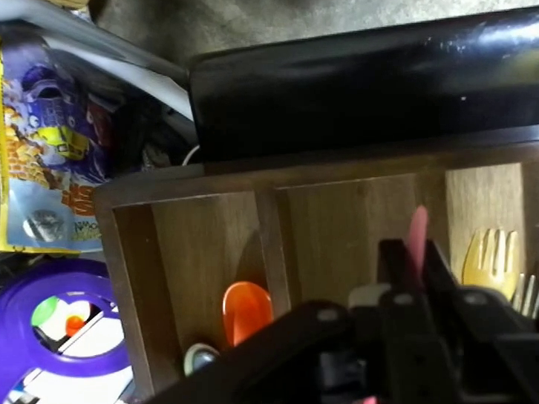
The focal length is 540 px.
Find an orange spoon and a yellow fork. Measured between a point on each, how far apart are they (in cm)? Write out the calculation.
Orange spoon: at (247, 310), depth ≈ 26.8 cm
Yellow fork: at (491, 258), depth ≈ 26.6 cm
Gap across the image ≈ 12.2 cm
Depth gap = 26.8 - 26.6 = 0.2 cm
Straight-line distance = √(gap across the image² + depth gap²) = √(12.2² + 0.2²) = 12.2 cm
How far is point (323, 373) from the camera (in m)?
0.120
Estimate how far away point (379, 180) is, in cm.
26.3
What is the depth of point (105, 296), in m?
0.722
